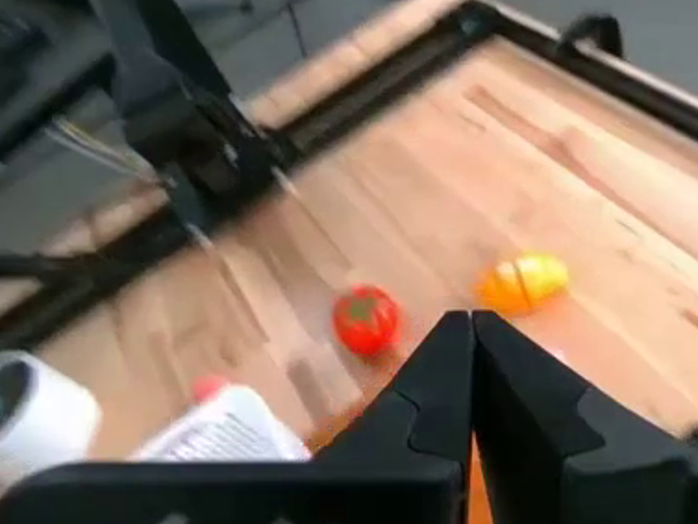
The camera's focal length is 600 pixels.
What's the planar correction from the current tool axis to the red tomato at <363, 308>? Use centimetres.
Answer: 5.5 centimetres left, 16.5 centimetres down.
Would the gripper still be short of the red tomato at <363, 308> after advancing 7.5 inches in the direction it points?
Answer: Yes.
